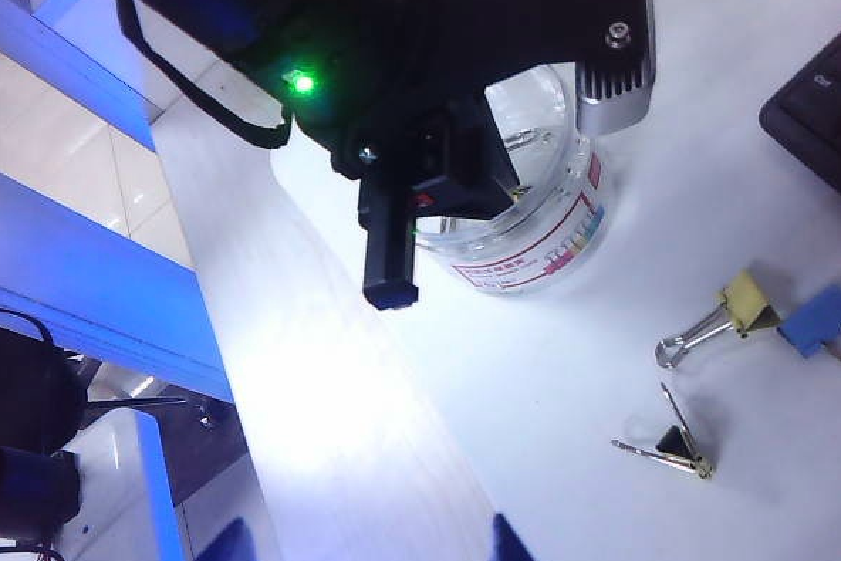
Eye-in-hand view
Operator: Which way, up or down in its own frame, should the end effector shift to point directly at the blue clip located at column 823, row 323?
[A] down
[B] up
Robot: [A]
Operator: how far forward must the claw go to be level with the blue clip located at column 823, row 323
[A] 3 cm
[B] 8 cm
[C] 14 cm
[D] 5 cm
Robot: [C]
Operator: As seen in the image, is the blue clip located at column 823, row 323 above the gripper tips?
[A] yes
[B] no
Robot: [A]
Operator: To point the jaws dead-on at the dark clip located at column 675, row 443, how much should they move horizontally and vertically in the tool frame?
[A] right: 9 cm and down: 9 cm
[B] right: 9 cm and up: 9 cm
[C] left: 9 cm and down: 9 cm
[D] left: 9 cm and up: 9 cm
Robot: [A]
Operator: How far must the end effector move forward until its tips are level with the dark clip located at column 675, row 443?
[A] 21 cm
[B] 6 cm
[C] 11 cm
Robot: [C]
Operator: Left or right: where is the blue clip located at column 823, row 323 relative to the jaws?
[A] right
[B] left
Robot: [A]
